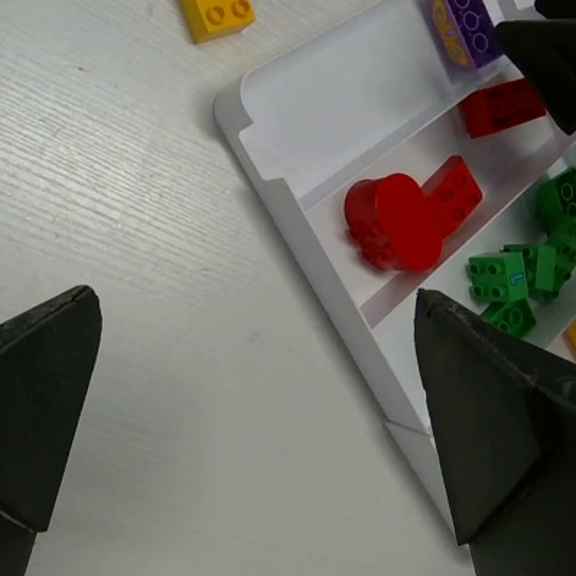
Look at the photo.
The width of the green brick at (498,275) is 4 cm.
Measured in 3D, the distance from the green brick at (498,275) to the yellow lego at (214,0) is 26 cm.
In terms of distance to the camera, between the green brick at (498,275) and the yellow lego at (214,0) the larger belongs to the green brick.
